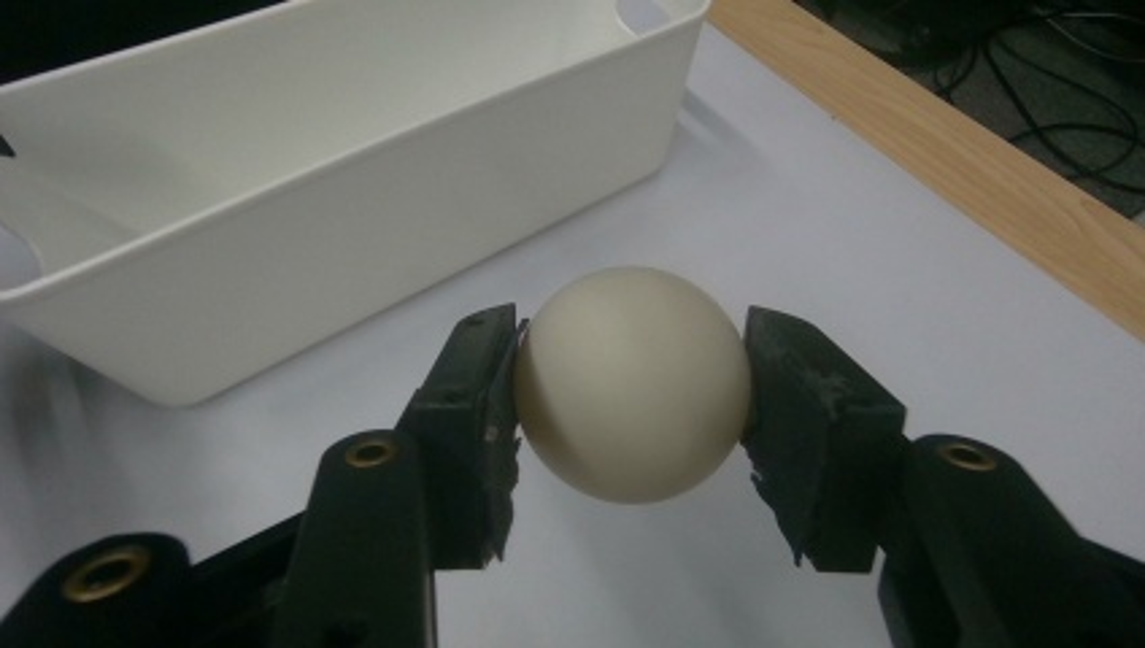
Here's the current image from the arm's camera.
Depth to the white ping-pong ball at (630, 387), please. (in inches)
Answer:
Around 3.5 inches.
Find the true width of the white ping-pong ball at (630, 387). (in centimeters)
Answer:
Around 3.8 centimeters.
